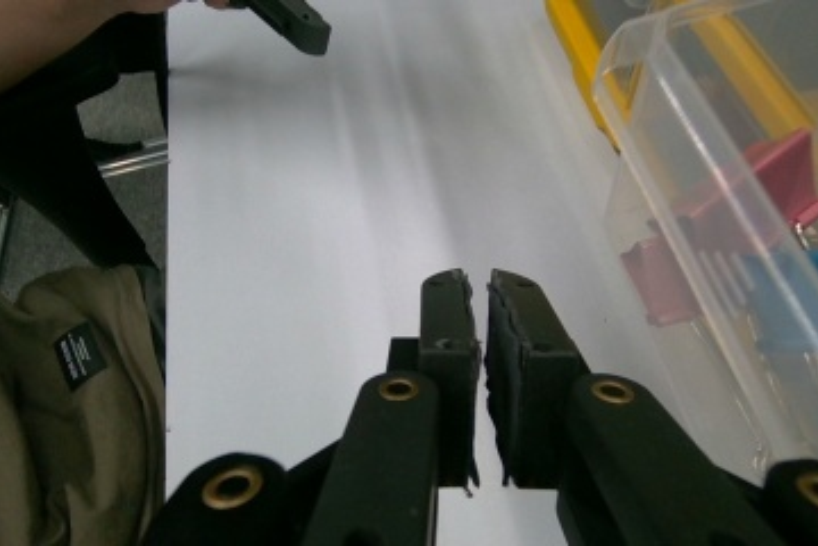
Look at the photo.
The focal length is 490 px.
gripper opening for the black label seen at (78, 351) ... 2.7 cm
